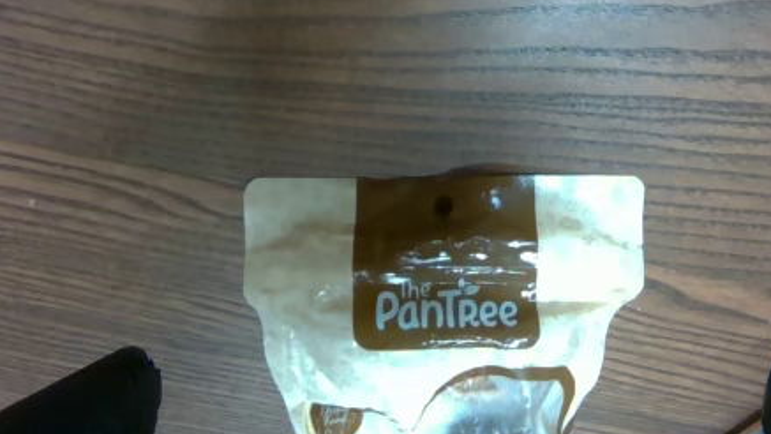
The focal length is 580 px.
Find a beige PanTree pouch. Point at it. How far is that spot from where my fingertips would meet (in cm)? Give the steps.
Where the fingertips would meet: at (446, 380), depth ≈ 9.5 cm
Beige PanTree pouch: at (440, 284), depth ≈ 21.5 cm
Ahead = object depth - fingertip depth = 21.5 - 9.5 = 12.0 cm
Right of the fingertips ≈ -0.4 cm
Down from the fingertips ≈ 0.6 cm
Distance = √(ahead² + right² + down²) = √(12.0² + (-0.4)² + 0.6²) = 12.0 cm
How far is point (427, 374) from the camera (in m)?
0.22
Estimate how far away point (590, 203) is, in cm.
22.3
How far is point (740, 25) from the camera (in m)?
0.21
